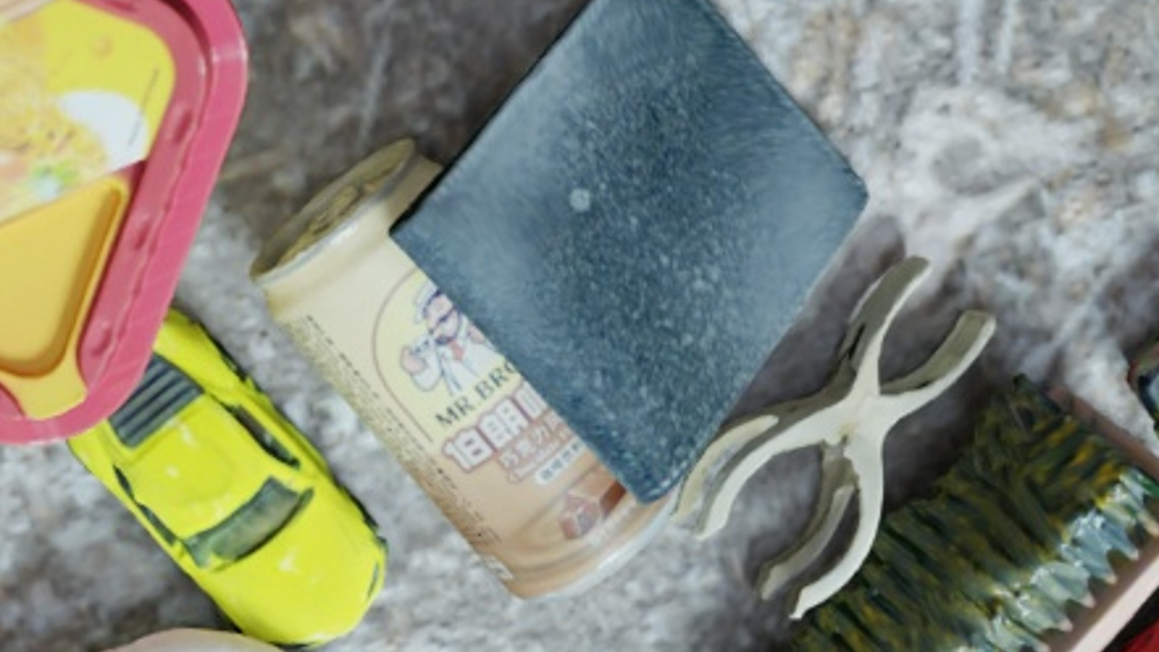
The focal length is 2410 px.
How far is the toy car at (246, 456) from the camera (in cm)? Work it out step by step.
Edge pixels: (136, 388), (357, 624)
Physical span ~ 8.5 cm
Span in pixels = sqrt((357 - 136)**2 + (624 - 388)**2) = 323 px
Depth = focal length * physical span / span in pixels = 2410 * 8.5 / 323 = 63.4 cm
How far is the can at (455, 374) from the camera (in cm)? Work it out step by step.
Edge pixels: (319, 191), (589, 584)
Physical span ~ 12.3 cm
Span in pixels = sqrt((589 - 319)**2 + (584 - 191)**2) = 477 px
Depth = focal length * physical span / span in pixels = 2410 * 12.3 / 477 = 62.1 cm
